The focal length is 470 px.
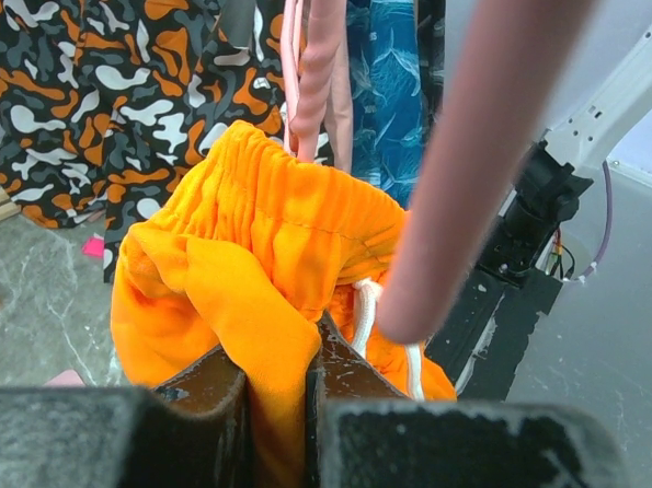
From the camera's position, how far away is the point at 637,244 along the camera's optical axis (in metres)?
0.717

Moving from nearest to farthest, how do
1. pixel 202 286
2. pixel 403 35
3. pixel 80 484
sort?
pixel 80 484, pixel 202 286, pixel 403 35

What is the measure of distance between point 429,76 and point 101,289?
48.6 cm

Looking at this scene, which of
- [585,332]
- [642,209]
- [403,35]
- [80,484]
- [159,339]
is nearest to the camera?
[80,484]

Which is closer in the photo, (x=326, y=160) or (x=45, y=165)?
(x=326, y=160)

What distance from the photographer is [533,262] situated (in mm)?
656

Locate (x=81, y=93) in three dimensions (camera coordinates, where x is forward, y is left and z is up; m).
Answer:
(0.607, 0.319, 0.196)

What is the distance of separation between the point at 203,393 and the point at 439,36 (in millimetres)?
601

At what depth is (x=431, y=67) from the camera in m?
0.594

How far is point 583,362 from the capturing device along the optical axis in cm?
57.6

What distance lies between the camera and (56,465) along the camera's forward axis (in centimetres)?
3.0

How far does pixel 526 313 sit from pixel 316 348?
1.913 ft

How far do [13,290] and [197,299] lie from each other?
22.99 inches

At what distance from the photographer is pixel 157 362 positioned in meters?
0.128

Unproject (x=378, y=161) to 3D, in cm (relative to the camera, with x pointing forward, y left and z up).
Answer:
(59.0, -6.5, 10.3)

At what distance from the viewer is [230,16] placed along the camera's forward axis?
1.525ft

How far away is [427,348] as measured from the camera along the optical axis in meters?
0.569

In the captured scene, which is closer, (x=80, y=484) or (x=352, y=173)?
(x=80, y=484)

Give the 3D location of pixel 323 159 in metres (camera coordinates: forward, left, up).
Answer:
(0.546, 0.003, 0.098)

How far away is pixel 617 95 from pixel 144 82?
1.814 feet

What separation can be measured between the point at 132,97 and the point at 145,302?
0.526 metres

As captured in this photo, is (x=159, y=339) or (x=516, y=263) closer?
(x=159, y=339)

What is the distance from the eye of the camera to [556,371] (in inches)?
22.22
